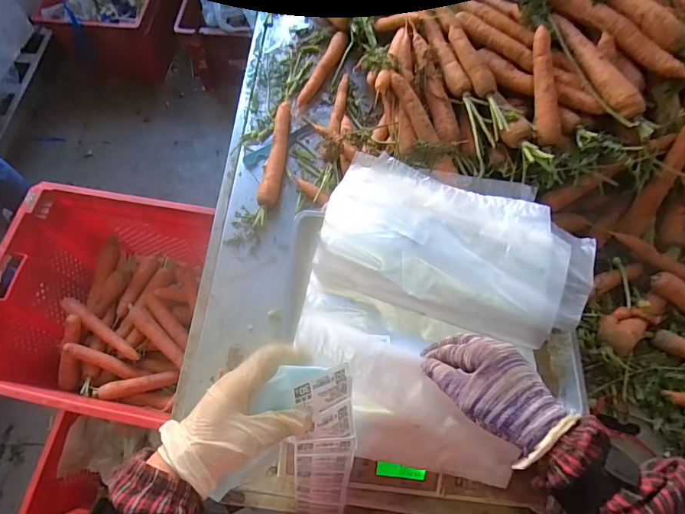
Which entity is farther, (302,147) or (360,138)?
(302,147)

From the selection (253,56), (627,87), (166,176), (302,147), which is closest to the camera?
(627,87)

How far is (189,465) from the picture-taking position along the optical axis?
30.9 centimetres

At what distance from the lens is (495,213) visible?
22.00 inches

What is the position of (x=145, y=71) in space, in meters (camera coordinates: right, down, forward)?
(-0.819, -0.770, 1.714)

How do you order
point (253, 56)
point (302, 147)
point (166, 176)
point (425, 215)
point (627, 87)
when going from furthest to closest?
point (166, 176) → point (253, 56) → point (302, 147) → point (627, 87) → point (425, 215)

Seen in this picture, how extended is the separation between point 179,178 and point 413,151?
124.3 cm

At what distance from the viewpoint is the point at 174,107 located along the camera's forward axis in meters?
1.771

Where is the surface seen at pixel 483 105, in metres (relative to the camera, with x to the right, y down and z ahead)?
(0.204, -0.223, 0.651)

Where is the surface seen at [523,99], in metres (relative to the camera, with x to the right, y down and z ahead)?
(0.266, -0.235, 0.665)

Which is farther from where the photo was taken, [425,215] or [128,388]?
[128,388]

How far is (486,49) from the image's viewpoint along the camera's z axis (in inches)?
26.93

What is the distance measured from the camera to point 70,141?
5.502 ft

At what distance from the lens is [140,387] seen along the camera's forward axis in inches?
34.64

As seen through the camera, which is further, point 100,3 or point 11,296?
point 100,3

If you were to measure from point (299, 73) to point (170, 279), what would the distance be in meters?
0.562

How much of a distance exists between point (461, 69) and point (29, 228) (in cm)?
87.5

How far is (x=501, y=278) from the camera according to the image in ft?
1.682

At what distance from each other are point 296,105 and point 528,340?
0.549 meters

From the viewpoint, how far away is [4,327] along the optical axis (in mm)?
801

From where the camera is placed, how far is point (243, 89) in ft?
2.614

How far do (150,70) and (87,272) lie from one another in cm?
108.1

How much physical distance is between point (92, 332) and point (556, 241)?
90.6cm
